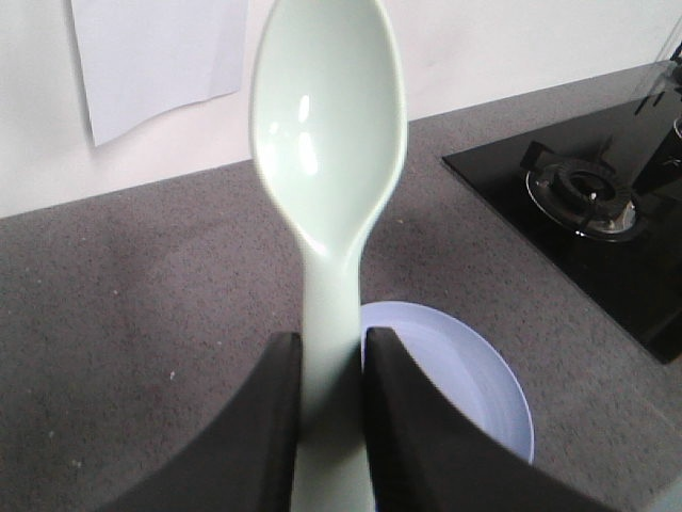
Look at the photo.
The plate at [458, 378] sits 53.7 centimeters from the camera.
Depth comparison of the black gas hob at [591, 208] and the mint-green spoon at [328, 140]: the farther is the black gas hob.
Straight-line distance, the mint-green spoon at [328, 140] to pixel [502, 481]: 9.1 centimeters.
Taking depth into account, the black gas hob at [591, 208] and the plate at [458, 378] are 34.9 centimeters apart.
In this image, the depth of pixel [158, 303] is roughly 55.1 centimeters.
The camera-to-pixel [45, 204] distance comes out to 61.5 centimeters.
